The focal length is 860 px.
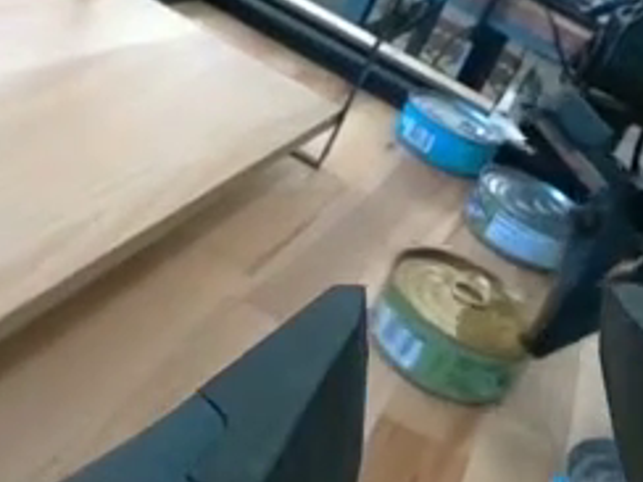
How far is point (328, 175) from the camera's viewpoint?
57.1cm

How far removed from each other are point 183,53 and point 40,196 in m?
0.206

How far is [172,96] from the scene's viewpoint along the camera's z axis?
1.530 ft

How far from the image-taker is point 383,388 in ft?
1.301

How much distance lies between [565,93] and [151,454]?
380mm

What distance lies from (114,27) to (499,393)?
1.002 ft

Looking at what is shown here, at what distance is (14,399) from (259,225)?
7.66 inches

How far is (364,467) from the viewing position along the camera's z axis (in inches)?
13.71

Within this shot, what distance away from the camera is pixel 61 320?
1.161 ft

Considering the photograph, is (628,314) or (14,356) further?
(14,356)

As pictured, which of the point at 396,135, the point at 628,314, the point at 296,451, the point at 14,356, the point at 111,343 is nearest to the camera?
the point at 296,451

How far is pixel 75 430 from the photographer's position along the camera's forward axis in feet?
1.017

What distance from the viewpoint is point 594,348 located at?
1.668 ft

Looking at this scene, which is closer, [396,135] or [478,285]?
[478,285]

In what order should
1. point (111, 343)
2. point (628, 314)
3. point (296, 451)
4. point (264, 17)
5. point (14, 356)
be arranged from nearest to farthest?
point (296, 451) → point (628, 314) → point (14, 356) → point (111, 343) → point (264, 17)

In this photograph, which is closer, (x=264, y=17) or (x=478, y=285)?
(x=478, y=285)

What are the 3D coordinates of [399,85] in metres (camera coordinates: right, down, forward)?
(0.070, -0.138, 0.750)

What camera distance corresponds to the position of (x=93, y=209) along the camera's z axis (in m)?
0.347

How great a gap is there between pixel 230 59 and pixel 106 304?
0.757 ft

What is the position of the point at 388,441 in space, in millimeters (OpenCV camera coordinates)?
(29, 84, 368)

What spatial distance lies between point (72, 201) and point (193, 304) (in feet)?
0.258

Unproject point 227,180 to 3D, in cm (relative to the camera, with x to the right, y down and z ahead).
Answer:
(-4.3, -2.9, 41.2)

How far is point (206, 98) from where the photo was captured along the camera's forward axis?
1.579ft
